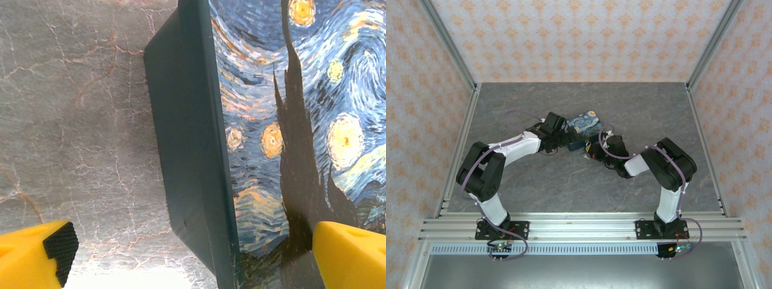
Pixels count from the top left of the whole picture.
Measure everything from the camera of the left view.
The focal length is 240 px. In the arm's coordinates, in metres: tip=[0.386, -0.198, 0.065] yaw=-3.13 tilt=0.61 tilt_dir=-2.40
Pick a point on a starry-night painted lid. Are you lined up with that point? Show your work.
Starry-night painted lid: at (289, 120)
Going straight down, the gripper lands at: (193, 232)
Error right in the image ≈ 0.027 m
Error up in the image ≈ 0.044 m
Image right, in the arm's axes = (cos(yaw), sin(yaw)) = (cos(-3.13), sin(-3.13)) = (-1.000, -0.012)
Image up, in the arm's axes = (-sin(yaw), cos(yaw)) = (0.012, -1.000)
Move = error right × image right + error up × image up = 0.027 × (-1.000, -0.012) + 0.044 × (0.012, -1.000) = (-0.026, -0.044) m
Target = tip + move = (0.386, -0.198) + (-0.026, -0.044) = (0.360, -0.242) m
Length of the move = √((-0.026)² + (-0.044)²) = 0.051 m
Lined up (within 0.02 m)? 0.051 ≥ 0.02, so no
